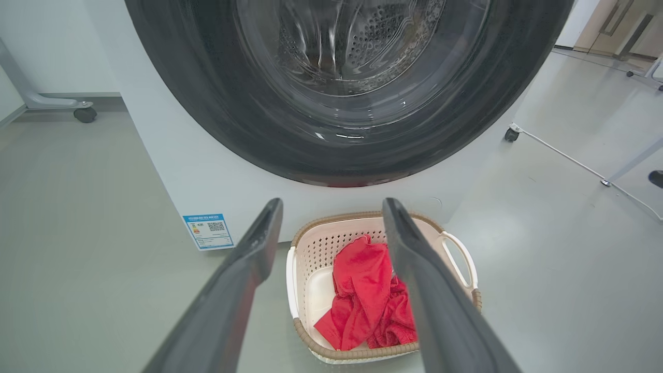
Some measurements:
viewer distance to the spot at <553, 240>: 67.4 centimetres
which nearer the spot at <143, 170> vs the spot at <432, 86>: the spot at <432, 86>
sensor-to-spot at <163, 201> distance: 63.7 centimetres
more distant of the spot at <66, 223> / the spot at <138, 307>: the spot at <66, 223>
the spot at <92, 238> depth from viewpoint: 54.3 centimetres
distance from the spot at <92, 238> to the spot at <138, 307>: 22.3 centimetres
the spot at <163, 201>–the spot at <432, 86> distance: 65.8 centimetres
